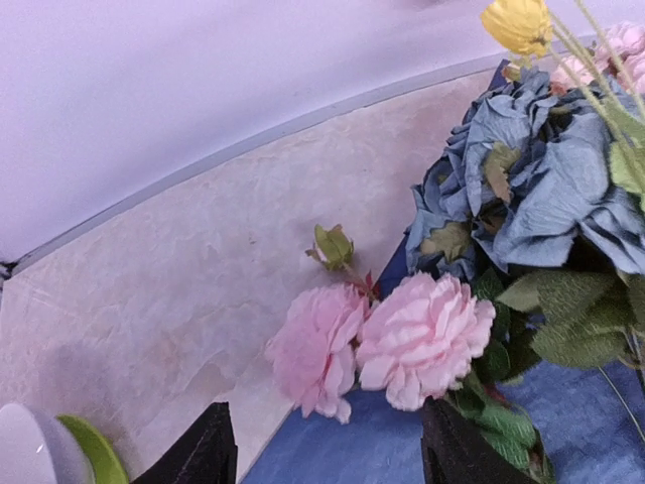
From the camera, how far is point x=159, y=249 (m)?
approx. 0.294 metres

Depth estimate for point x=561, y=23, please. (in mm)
approx. 290 millimetres

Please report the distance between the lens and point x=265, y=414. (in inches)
approx. 8.4 inches

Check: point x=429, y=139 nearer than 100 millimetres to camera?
no

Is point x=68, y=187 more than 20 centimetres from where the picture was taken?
yes

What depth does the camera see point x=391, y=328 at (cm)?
approx. 15.9 centimetres

